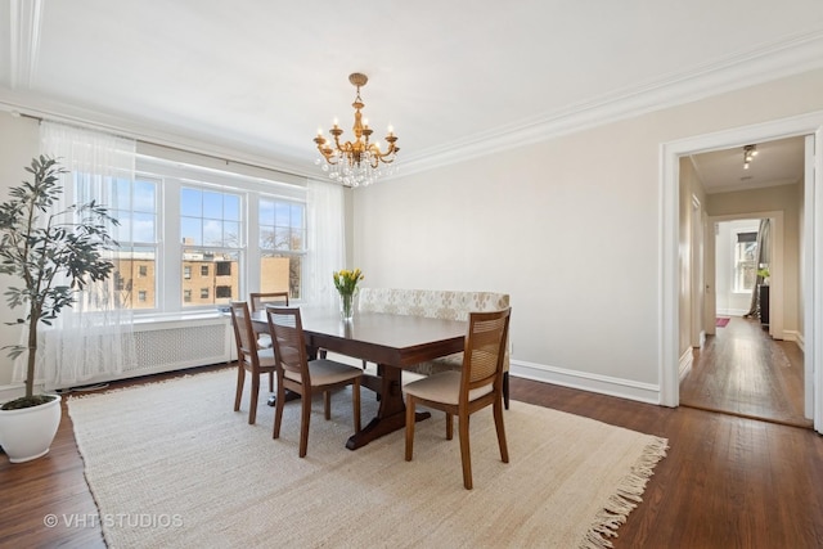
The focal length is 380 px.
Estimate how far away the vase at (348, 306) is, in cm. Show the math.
Endpoints: (355, 290), (351, 321)
True size: about 25.6 cm
Apparent size = sqrt((355 - 351)^2 + (321 - 290)^2) = 31 px
Depth = focal length * true size / apparent size = 380 * 25.6 / 31 = 313.8 cm
